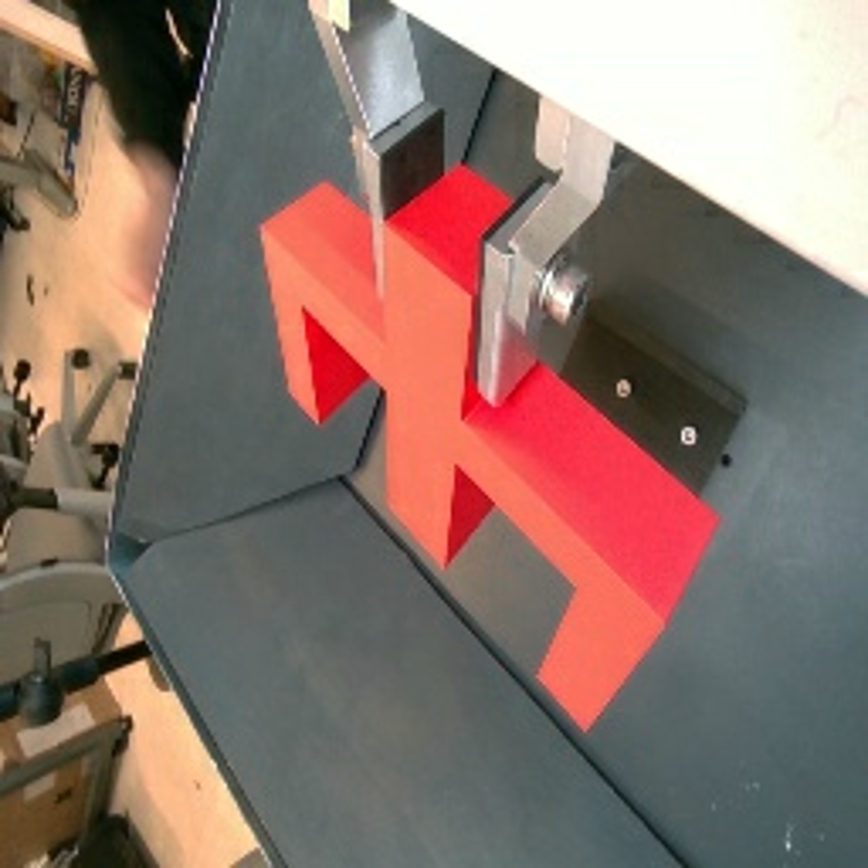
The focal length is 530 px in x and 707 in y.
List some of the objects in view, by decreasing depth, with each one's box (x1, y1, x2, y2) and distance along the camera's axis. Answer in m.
cardboard box: [0, 685, 122, 868], 2.069 m
gray office chair: [0, 349, 136, 682], 1.188 m

